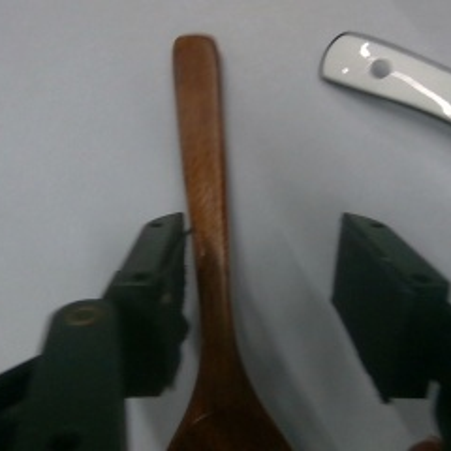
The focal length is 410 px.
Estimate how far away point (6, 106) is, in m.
0.141
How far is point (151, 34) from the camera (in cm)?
15.0
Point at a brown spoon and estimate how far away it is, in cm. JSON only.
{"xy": [226, 423], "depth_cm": 10.8}
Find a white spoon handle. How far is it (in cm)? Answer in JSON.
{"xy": [369, 66], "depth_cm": 13.1}
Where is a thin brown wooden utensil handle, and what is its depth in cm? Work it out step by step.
Location: (196, 59)
Edge pixels: (189, 197), (224, 194)
Size in pixels = √((224 − 189)² + (197 − 194)²) = 35 px
True size ≈ 1.1 cm
Depth = focal length × true size / size in pixels = 410 × 1.1 / 35 = 12.9 cm
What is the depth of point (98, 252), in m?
0.124
